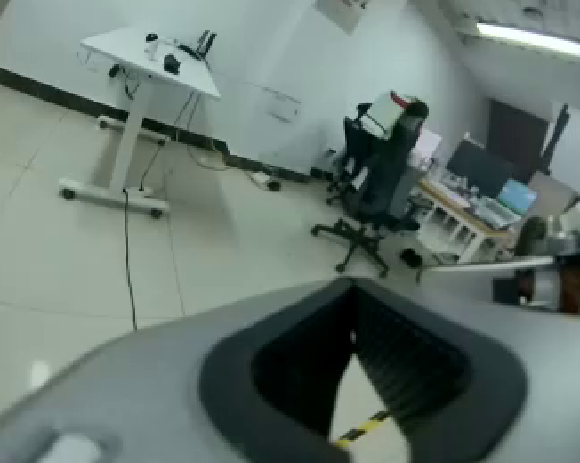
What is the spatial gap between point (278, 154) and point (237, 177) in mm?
479

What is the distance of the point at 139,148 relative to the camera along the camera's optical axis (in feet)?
5.857

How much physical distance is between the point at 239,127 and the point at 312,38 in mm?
983

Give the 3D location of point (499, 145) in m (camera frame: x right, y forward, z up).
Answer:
(3.885, 3.867, 1.398)

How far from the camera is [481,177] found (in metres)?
1.911

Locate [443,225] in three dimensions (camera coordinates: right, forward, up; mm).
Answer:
(2362, 3794, -8)

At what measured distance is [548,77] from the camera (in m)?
1.884

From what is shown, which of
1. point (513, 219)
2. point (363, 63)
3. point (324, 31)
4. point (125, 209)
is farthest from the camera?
point (363, 63)

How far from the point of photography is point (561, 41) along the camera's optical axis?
1078 mm

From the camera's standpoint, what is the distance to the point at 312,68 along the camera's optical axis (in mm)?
1950

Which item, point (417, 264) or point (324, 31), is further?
point (417, 264)

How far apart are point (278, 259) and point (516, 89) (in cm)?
390.5

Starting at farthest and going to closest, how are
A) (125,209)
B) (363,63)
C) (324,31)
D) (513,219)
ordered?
1. (363,63)
2. (324,31)
3. (513,219)
4. (125,209)

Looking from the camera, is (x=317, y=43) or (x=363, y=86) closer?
(x=317, y=43)

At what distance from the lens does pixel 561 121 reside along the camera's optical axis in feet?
8.948

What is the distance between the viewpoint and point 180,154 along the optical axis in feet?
6.647

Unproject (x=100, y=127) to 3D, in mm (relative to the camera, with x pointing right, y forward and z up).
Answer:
(-1422, 1714, 659)

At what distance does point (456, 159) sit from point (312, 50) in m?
1.653

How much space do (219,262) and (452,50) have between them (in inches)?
145.58

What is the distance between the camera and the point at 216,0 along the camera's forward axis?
59.13 inches

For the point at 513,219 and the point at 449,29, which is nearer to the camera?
the point at 513,219

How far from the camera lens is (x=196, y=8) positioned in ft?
4.919

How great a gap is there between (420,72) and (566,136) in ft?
9.643
